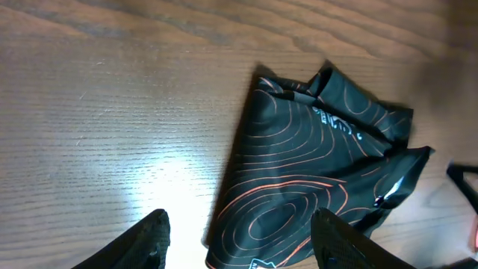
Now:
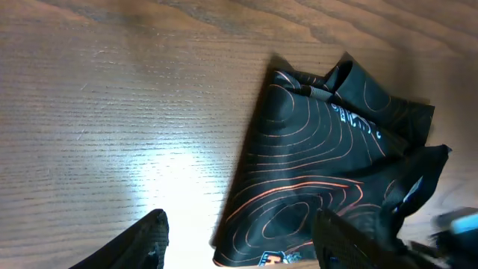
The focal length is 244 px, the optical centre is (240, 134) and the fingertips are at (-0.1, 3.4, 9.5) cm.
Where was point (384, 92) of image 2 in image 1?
[363, 96]
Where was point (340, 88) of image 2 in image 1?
[322, 93]
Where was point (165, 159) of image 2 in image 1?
[159, 162]
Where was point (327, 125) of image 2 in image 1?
[308, 127]
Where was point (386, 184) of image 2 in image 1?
[368, 183]
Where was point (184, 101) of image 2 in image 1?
[176, 108]
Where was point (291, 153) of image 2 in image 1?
[275, 152]
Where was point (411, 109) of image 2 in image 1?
[390, 112]
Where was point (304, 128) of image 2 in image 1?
[286, 129]
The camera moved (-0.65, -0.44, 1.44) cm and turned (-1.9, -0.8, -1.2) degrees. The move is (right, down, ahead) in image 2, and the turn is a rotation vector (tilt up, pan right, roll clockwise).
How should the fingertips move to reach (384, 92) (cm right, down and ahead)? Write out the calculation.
Match in image 1: (363, 96)
Lens distortion: small
With the camera's turn undone = (363, 96) rotated by (1.9, 0.8, 1.2) degrees = (369, 90)
Disparity in x = 369 - 384 = -15 px
Pixels from centre = 369 - 240 = 129 px
Depth = (focal length · move right - pixels from centre · move ahead) / disparity = (244 · (-0.65) - 129 · 1.44) / (-15) = (-158.6 - 185.76) / (-15) = -344.36 / (-15) = 23.0 cm
Right of the camera ≈ 13.7 cm
Down from the camera ≈ -4.1 cm
From the fingertips = (right, down, depth) - fingertips = (13.7, -4.1, 23.0) - (-0.1, 3.4, 9.5) = (13.8, -7.5, 13.5) cm
If I closed now, would that point be between the fingertips? no
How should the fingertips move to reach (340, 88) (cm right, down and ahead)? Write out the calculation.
Match in image 1: (322, 93)
Lens distortion: small
With the camera's turn undone = (322, 93) rotated by (1.9, 0.8, 1.2) degrees = (327, 86)
Disparity in x = 327 - 340 = -13 px
Pixels from centre = 327 - 240 = 87 px
Depth = (focal length · move right - pixels from centre · move ahead) / disparity = (244 · (-0.65) - 87 · 1.44) / (-13) = (-158.6 - 125.28) / (-13) = -283.88 / (-13) = 21.8 cm
Right of the camera = (x - centre x) · depth / focal length = (340 - 240) · 21.8 / 244 = 8.9 cm
Down from the camera = (y - centre y) · depth / focal length = (88 - 134) · 21.8 / 244 = -4.1 cm
From the fingertips = (right, down, depth) - fingertips = (8.9, -4.1, 21.8) - (-0.1, 3.4, 9.5) = (9.0, -7.5, 12.3) cm
If I closed now, would that point be between the fingertips? no
